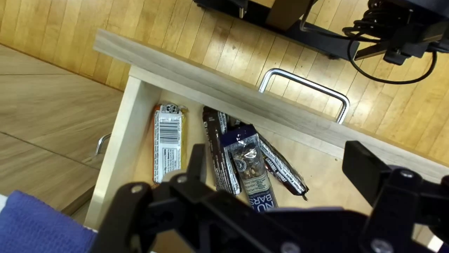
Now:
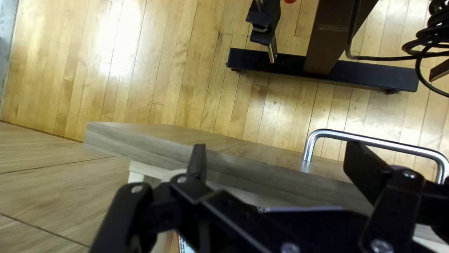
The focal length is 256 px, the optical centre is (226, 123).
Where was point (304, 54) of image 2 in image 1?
[270, 6]
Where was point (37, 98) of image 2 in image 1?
out of view
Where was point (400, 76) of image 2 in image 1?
[342, 45]
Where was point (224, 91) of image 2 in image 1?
[186, 26]
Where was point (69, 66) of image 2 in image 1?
out of view
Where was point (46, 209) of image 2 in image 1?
[7, 118]
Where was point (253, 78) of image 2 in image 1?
[217, 19]
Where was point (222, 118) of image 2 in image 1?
[181, 53]
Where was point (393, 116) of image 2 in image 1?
[329, 78]
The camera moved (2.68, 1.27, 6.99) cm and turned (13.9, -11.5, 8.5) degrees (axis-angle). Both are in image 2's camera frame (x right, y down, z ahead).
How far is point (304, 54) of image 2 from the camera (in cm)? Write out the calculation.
In image 1: (270, 6)
Lens distortion: small
Corrected for the turn = (270, 6) rotated by (-13.9, 11.5, -8.5) degrees = (307, 62)
Parallax in y = 62 − 54 = 8 px, too small to triangulate
Depth by eye ≈ 92.6 cm
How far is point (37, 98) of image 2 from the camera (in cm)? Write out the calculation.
In image 1: out of view, so can't triangulate
Depth by eye ≈ 120.4 cm
